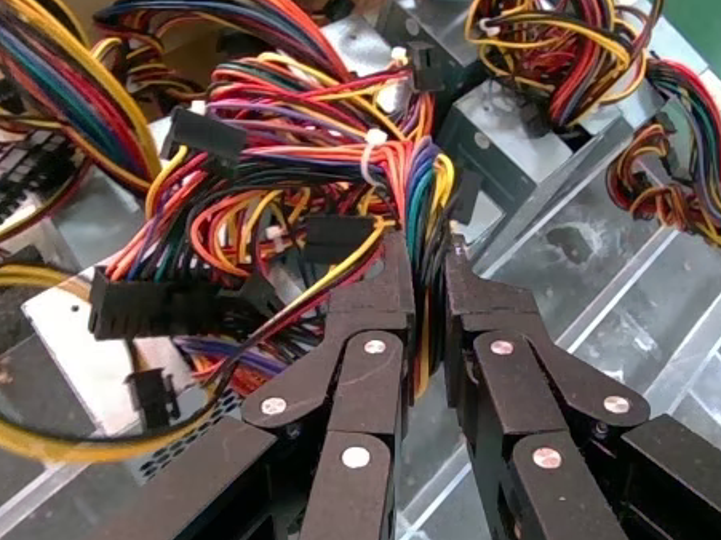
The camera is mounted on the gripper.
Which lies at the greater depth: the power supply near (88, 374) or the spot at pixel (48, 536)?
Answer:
the spot at pixel (48, 536)
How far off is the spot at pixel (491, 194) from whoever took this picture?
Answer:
36.0 cm
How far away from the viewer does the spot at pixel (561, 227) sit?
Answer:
51.4 cm
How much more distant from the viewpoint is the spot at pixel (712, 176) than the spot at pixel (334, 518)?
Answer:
33.8 cm
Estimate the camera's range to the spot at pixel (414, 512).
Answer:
41.7 cm
